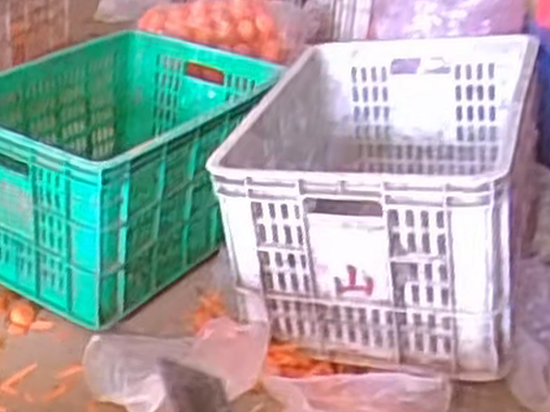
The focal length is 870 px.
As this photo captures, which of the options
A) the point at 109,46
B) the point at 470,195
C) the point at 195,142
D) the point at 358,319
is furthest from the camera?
the point at 109,46

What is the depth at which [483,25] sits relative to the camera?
1.56 m

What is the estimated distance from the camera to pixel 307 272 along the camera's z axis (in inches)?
44.04

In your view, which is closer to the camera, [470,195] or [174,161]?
[470,195]

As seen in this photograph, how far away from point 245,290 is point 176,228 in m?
0.18

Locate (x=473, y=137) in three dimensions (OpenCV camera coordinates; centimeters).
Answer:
(31.4, -11.4, 149.9)

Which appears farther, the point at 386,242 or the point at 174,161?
the point at 174,161

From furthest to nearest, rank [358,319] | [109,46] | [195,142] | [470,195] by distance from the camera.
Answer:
[109,46]
[195,142]
[358,319]
[470,195]

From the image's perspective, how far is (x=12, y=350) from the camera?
3.733 feet

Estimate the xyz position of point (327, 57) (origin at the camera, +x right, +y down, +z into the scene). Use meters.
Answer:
(0.082, -0.245, 1.466)

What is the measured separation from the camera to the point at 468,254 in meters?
1.05

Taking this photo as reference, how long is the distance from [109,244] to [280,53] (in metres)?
0.87

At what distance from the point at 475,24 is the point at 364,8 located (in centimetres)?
57.5

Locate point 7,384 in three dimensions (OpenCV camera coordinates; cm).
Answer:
(-34.0, 22.9, 108.4)

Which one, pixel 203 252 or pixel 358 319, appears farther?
pixel 203 252

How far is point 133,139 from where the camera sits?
5.339ft

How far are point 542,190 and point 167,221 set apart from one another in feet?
1.99

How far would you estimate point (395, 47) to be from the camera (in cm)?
146.9

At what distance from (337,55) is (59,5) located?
781mm

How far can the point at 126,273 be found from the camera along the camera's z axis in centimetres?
121.1

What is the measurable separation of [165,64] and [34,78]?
0.873ft

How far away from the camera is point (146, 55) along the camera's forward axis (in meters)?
1.59

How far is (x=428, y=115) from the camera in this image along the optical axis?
150.6cm
